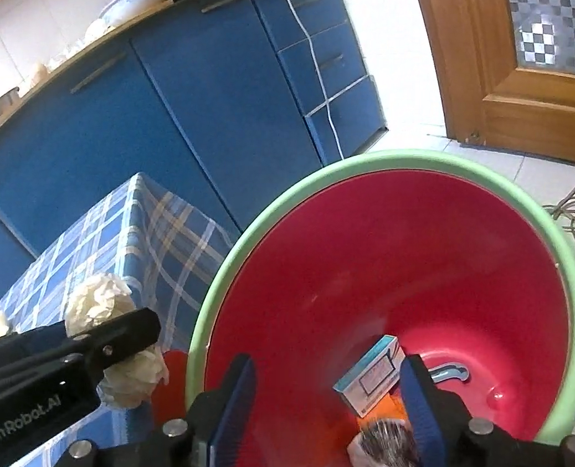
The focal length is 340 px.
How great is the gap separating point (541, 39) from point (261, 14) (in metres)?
0.81

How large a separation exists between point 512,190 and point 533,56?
93.6 centimetres

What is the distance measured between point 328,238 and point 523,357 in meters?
0.21

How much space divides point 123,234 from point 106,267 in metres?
0.05

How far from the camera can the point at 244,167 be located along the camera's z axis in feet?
3.20

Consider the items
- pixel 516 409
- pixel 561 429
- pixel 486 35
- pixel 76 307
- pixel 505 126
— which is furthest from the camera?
pixel 505 126

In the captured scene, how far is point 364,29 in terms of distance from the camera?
1.08m

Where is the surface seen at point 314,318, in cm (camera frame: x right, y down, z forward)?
(2.5, 8.0, 31.4)

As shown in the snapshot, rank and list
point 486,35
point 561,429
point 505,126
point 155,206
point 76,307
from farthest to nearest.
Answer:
point 505,126 > point 486,35 > point 155,206 > point 76,307 > point 561,429

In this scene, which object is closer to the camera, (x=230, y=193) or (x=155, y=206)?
(x=155, y=206)

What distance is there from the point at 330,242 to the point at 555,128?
0.99 meters

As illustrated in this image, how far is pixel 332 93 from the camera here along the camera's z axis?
3.695 feet

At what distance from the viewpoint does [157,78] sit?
2.394ft

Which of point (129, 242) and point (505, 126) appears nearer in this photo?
point (129, 242)

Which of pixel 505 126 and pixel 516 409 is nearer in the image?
pixel 516 409

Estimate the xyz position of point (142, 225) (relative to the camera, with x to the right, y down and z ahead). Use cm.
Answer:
(-15.8, -1.2, 34.7)

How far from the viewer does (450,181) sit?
20.7 centimetres

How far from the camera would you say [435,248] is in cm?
26.2

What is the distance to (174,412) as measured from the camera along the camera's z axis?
190 millimetres

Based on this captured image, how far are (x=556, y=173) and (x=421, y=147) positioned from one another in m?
0.51

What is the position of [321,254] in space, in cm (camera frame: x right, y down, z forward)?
(2.9, 1.8, 29.0)

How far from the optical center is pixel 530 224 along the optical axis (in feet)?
0.50

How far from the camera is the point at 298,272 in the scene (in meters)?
0.29
